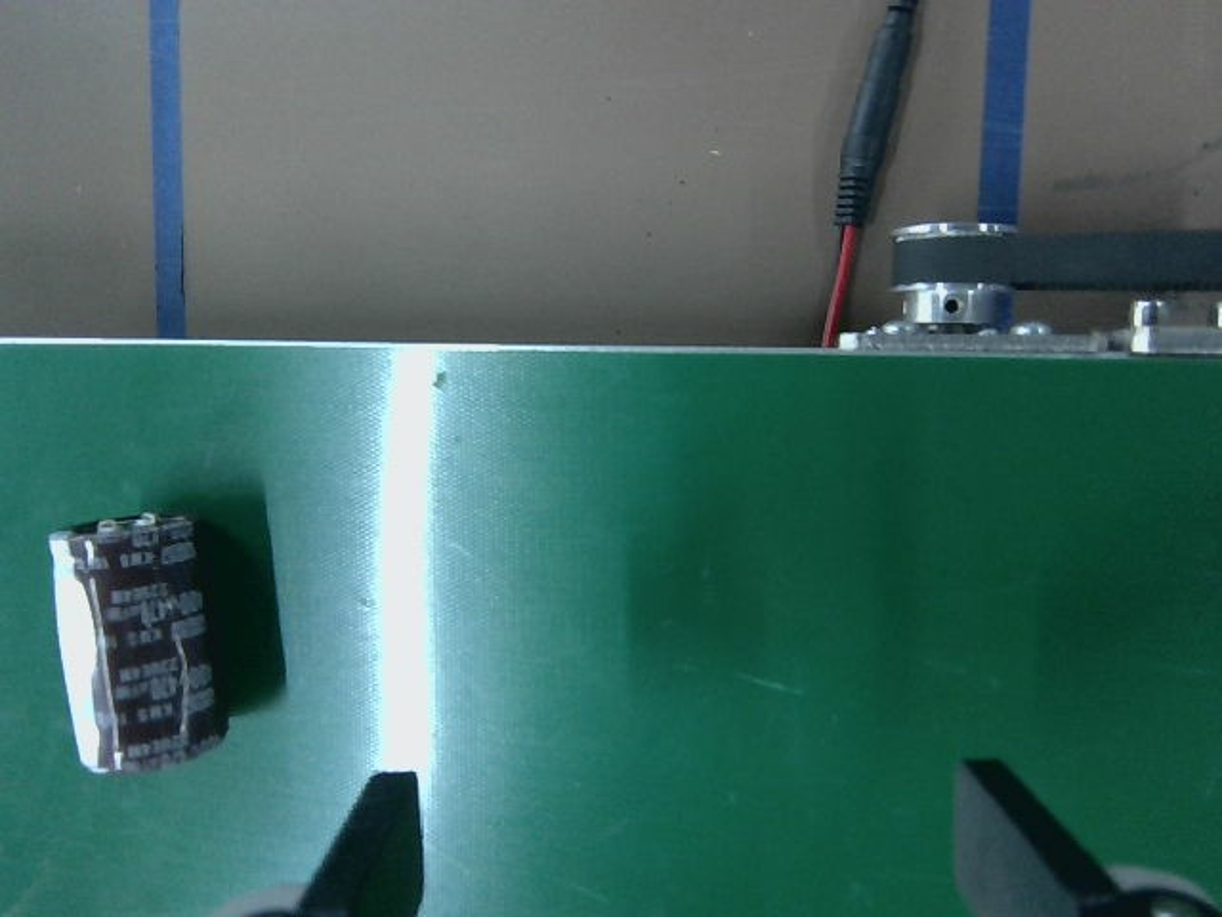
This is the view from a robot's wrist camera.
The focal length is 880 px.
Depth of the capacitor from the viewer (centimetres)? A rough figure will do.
19 centimeters.
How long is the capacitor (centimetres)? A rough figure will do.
6 centimeters.
